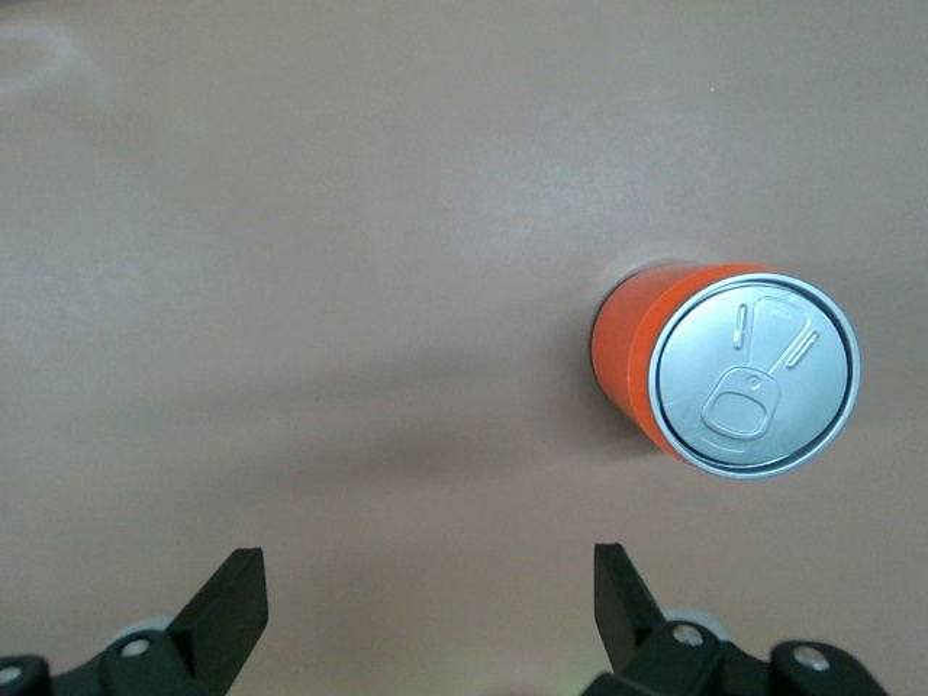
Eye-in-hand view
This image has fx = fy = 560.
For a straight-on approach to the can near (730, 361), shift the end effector 220 millimetres right and 18 millimetres up.
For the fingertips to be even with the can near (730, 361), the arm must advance 278 millimetres.
